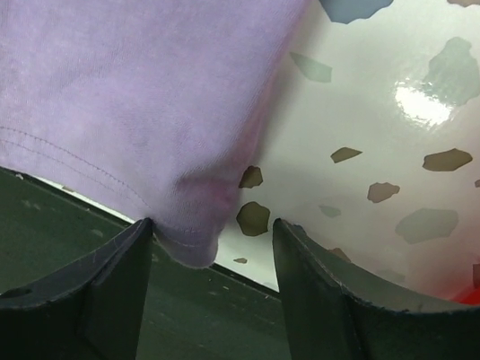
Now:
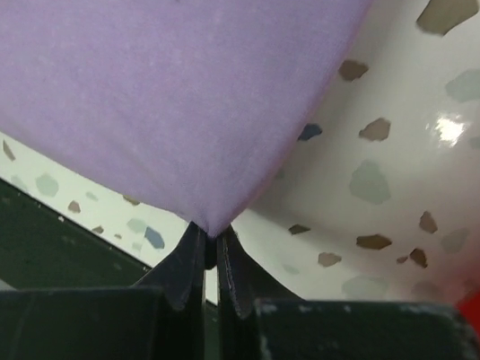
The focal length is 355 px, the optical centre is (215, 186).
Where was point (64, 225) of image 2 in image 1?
[23, 185]
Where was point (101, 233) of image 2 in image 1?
[73, 192]
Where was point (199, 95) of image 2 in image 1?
out of view
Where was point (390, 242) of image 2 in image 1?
[474, 157]
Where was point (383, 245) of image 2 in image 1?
[463, 162]
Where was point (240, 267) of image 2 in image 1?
on the gripper
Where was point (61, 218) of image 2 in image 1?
[19, 176]
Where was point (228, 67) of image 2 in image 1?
out of view
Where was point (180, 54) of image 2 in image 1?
out of view
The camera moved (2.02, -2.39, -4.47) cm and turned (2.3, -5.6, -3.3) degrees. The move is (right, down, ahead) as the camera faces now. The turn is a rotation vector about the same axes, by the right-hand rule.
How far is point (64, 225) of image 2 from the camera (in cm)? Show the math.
In image 1: (23, 185)
Lens distortion: small
With the camera's turn undone = (23, 185) rotated by (-2.3, 5.6, 3.3) degrees = (66, 189)
Disparity in y = 189 − 225 = -36 px
Pixels from centre = 189 − 186 = 3 px
Depth = (focal length × move down − pixels from centre × move ahead) ÷ disparity = (355 × (-2.39) − 3 × (-4.47)) ÷ (-36) = (-848.45 − (-13.41)) ÷ (-36) = -835.04 ÷ (-36) = 23.2 cm
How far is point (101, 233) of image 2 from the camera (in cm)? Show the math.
In image 1: (73, 192)
Lens distortion: small
With the camera's turn undone = (73, 192) rotated by (-2.3, 5.6, 3.3) degrees = (111, 199)
Disparity in y = 199 − 233 = -34 px
Pixels from centre = 199 − 186 = 13 px
Depth = (focal length × move down − pixels from centre × move ahead) ÷ disparity = (355 × (-2.39) − 13 × (-4.47)) ÷ (-34) = (-848.45 − (-58.11)) ÷ (-34) = -790.34 ÷ (-34) = 23.2 cm
